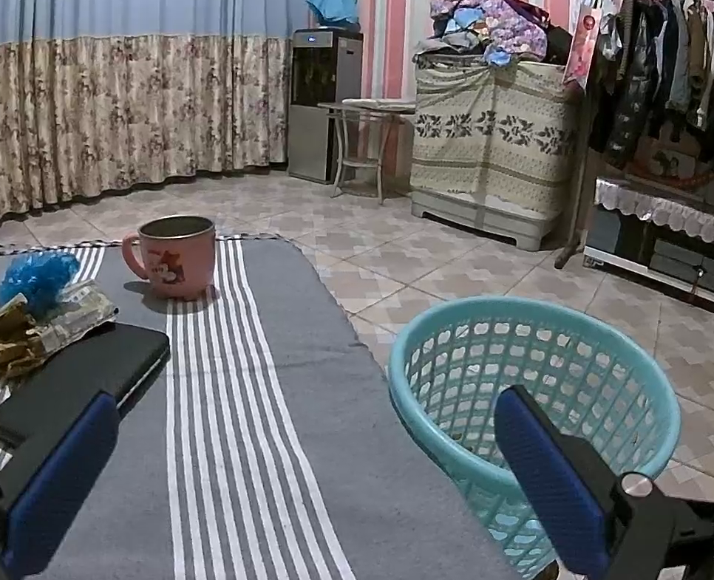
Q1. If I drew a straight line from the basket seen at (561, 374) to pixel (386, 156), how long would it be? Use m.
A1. 2.448

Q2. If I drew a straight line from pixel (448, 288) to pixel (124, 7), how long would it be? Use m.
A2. 2.247

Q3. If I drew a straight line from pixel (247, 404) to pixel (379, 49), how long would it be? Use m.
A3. 2.886

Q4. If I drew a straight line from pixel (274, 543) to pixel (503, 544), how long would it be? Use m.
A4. 0.163

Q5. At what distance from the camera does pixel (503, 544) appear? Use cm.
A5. 27.0

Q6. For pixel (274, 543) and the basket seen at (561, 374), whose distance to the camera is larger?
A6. basket seen at (561, 374)

